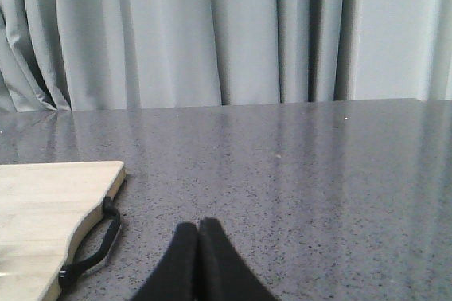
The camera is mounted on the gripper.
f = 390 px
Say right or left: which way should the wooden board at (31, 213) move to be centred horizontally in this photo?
right
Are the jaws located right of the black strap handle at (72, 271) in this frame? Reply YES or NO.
YES
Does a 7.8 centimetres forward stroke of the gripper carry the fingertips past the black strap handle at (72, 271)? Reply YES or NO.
NO
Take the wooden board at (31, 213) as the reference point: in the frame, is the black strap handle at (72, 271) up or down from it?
down
